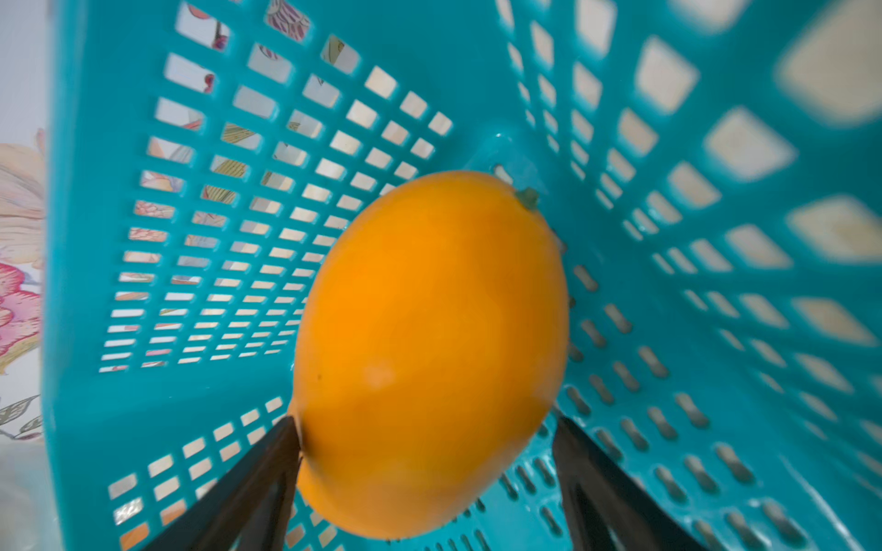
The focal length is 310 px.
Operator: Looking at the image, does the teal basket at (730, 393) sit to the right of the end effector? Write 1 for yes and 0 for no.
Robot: 1
